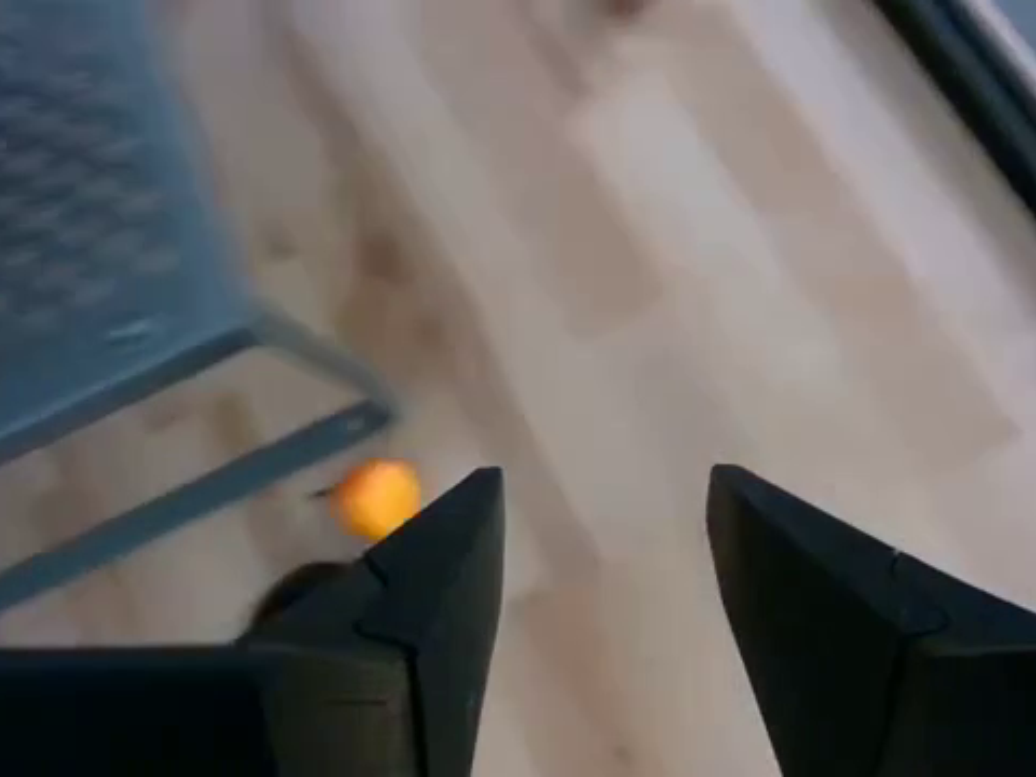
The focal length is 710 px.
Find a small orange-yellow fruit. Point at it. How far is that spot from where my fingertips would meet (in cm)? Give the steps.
Where the fingertips would meet: pixel (624, 506), depth ≈ 10.9 cm
Small orange-yellow fruit: pixel (374, 499), depth ≈ 25.4 cm
Ahead = object depth − fingertip depth = 25.4 − 10.9 = 14.5 cm
Right of the fingertips ≈ -7.6 cm
Down from the fingertips ≈ 2.2 cm
Distance = √(ahead² + right² + down²) = √(14.5² + (-7.6)² + 2.2²) = 16.5 cm
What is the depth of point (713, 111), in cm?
30.1
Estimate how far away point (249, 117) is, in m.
0.321
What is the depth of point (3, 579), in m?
0.288
